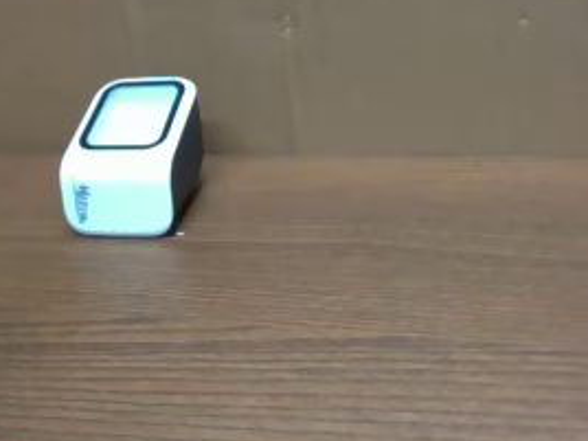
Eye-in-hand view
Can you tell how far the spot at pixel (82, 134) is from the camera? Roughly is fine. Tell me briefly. In this image, the depth of the spot at pixel (82, 134) is roughly 21 inches.
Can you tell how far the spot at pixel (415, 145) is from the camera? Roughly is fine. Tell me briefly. In this image, the depth of the spot at pixel (415, 145) is roughly 24 inches.
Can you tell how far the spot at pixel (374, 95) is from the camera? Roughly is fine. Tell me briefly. In this image, the depth of the spot at pixel (374, 95) is roughly 24 inches.
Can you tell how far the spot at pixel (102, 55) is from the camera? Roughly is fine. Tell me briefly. In this image, the depth of the spot at pixel (102, 55) is roughly 26 inches.
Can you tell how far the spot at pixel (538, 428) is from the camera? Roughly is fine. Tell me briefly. In this image, the depth of the spot at pixel (538, 428) is roughly 13 inches.
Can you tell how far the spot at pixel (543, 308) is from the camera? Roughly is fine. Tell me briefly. In this image, the depth of the spot at pixel (543, 308) is roughly 17 inches.
